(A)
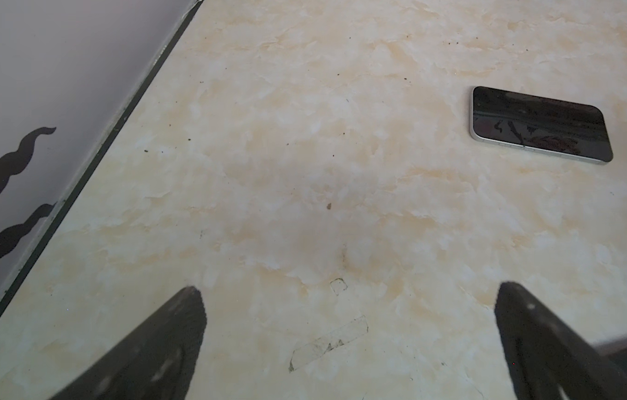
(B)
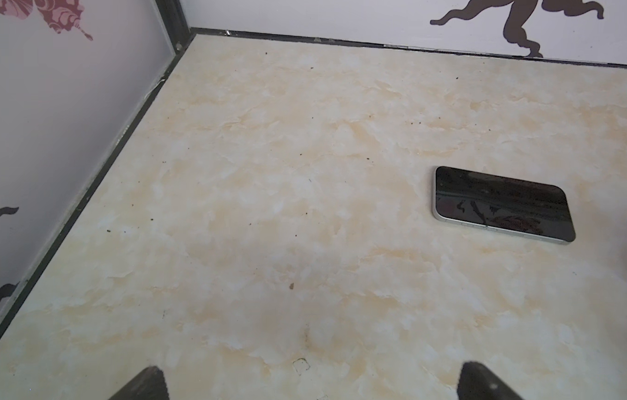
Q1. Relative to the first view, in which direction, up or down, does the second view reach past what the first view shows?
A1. up

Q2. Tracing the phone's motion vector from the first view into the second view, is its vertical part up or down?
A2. down

